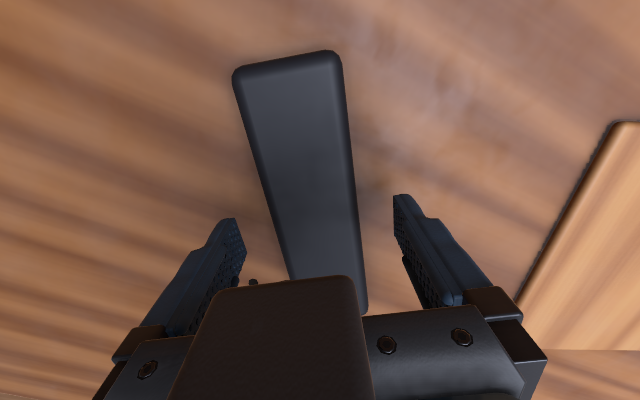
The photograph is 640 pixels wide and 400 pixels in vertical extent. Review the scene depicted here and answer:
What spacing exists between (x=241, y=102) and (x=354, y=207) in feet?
0.299

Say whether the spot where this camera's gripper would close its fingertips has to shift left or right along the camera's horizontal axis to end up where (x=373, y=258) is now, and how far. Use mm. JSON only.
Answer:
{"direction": "right", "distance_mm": 46}

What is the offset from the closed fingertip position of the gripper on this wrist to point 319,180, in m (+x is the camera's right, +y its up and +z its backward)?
(0.002, 0.028, 0.003)

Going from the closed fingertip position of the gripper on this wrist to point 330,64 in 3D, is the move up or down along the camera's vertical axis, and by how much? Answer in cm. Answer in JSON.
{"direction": "up", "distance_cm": 8.3}

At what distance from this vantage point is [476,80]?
0.145 metres

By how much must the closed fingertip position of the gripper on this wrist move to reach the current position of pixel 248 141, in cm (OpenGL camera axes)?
(-4.3, 5.3, -0.3)

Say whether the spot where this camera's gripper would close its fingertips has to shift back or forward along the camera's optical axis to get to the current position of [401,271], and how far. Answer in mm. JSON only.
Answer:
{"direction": "forward", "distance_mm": 55}

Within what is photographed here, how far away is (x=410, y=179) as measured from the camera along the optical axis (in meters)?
0.174

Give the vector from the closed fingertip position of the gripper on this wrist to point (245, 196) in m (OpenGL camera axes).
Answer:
(-0.050, 0.018, -0.022)

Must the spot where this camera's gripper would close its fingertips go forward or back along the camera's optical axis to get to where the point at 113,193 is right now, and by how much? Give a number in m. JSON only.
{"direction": "forward", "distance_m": 0.020}

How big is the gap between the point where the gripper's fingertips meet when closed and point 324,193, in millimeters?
21

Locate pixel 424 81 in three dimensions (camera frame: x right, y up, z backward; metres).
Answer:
(0.060, 0.068, -0.146)

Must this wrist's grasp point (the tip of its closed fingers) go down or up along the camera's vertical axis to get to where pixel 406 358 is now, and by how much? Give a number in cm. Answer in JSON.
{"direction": "down", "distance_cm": 2.0}

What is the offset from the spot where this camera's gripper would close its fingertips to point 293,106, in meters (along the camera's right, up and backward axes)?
(-0.012, 0.065, 0.023)

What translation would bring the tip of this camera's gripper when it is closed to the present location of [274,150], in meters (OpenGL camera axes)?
(-0.024, 0.044, 0.012)

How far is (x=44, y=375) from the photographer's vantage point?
28.0 cm

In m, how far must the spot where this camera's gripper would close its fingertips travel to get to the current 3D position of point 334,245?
0.028

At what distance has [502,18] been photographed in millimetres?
132

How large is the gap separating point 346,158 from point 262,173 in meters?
0.051

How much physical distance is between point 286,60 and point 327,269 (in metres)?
0.138
